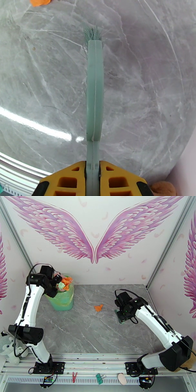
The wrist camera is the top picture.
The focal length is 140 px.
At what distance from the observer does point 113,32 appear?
24.5cm

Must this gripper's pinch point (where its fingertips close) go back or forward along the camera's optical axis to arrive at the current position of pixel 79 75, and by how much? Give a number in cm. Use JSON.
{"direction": "forward", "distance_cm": 16.0}

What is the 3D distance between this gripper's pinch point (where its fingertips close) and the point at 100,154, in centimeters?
21.3

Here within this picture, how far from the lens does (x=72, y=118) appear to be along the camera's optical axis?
263 mm

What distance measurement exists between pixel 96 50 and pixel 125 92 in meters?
0.198

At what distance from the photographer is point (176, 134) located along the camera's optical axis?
1.047 ft

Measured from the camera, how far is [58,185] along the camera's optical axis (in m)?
0.062

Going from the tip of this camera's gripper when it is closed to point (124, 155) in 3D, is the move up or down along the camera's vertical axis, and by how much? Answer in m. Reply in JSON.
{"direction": "down", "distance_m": 0.088}

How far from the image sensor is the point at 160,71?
0.277 m

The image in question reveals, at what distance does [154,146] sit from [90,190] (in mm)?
296

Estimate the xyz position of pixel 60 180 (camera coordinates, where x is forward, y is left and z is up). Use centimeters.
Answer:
(6.7, 2.1, -4.9)

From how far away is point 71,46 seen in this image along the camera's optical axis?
0.237 meters

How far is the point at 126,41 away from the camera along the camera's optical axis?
0.827 ft

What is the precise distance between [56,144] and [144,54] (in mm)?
263

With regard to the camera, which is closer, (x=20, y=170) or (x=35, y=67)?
(x=35, y=67)

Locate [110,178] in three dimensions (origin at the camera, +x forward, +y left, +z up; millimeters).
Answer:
(68, -8, -46)

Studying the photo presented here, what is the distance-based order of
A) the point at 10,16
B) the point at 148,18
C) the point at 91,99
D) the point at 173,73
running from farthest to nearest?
the point at 173,73 > the point at 148,18 > the point at 10,16 > the point at 91,99

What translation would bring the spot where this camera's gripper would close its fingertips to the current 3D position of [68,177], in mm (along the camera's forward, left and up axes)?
(-21, 15, 2)

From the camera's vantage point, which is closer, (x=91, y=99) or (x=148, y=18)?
(x=91, y=99)

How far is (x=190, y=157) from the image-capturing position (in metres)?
0.350

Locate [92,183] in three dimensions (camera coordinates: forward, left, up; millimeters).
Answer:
(67, 3, -50)

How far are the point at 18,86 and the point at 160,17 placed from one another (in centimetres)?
35.1

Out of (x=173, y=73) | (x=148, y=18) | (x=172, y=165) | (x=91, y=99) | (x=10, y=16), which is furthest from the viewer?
(x=172, y=165)

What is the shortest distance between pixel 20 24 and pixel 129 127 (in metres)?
0.318

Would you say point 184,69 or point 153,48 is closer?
point 153,48

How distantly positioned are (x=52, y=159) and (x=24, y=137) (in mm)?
81

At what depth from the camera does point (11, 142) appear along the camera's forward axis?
0.250 m
